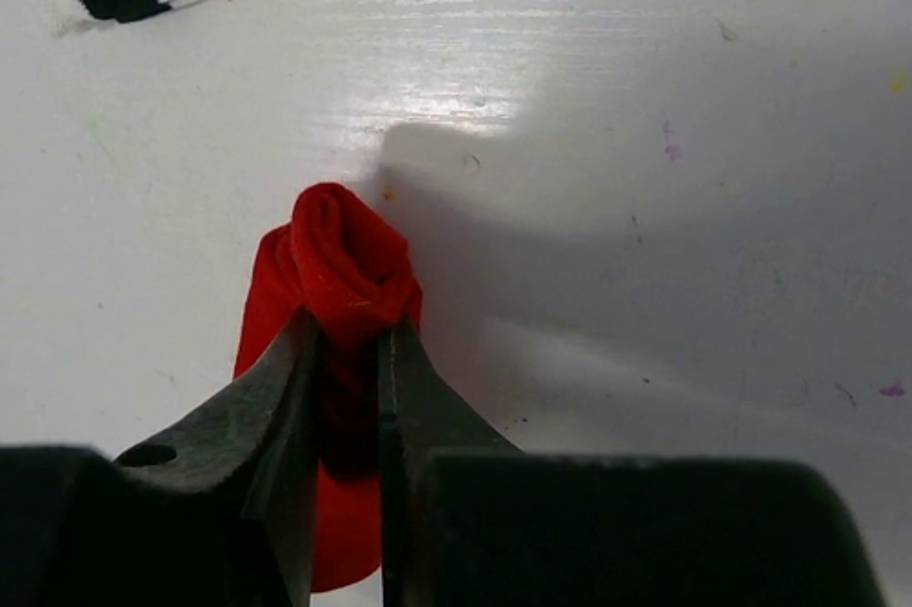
Input: Tell me the gap between the fingertips and the red sock @ column 335, row 262. Round it.
Output: 2 cm
